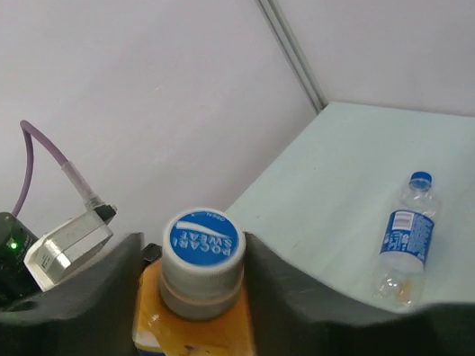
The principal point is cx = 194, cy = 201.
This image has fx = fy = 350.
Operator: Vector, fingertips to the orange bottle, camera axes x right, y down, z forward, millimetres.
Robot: (0, 34, -16)
